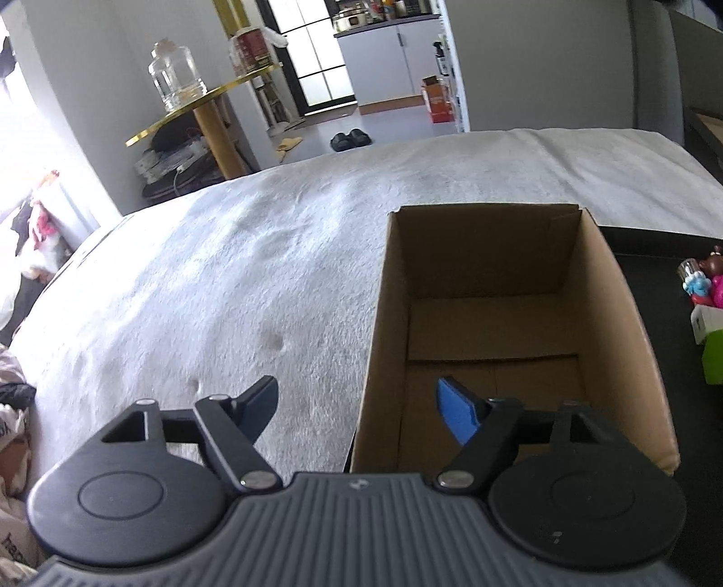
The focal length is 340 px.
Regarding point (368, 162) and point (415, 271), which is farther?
point (368, 162)

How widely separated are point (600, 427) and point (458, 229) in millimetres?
176

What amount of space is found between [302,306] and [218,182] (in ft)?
3.81

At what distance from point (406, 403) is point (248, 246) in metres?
0.34

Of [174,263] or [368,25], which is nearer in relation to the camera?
[174,263]

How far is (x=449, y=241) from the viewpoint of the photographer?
23.3 cm

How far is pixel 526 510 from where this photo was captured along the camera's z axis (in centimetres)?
4.6

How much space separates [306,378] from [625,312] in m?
0.23

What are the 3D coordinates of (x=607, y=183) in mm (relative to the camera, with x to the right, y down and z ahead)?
(347, -161, 346)

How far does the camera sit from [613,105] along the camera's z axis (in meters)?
0.96

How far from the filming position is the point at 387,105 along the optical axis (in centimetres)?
220.4

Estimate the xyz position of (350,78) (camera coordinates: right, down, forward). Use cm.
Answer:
(-3.9, -165.9, 212.4)

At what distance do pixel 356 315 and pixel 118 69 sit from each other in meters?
1.78

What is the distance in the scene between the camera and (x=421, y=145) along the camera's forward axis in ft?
1.85

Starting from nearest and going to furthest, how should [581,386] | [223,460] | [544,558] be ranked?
[544,558] < [223,460] < [581,386]

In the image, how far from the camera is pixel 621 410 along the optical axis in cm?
13.1

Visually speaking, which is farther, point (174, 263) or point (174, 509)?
point (174, 263)

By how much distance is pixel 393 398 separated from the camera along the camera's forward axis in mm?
184

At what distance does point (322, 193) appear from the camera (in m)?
0.53

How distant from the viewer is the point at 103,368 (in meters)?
0.36

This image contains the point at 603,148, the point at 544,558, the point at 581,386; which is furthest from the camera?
the point at 603,148

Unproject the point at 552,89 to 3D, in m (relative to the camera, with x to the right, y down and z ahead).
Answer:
(0.825, -0.881, 1.018)

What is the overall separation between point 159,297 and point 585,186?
0.63 m
